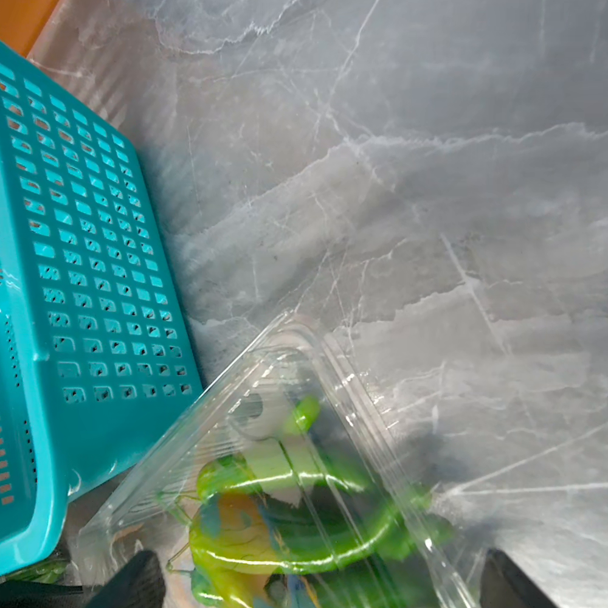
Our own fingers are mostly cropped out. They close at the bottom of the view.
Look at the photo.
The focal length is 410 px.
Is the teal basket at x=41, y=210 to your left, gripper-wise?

yes

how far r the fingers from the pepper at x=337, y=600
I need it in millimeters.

91mm

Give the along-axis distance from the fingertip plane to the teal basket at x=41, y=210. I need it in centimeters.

13.1cm

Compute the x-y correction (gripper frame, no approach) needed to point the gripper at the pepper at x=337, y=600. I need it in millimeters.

7mm to the right and 79mm down

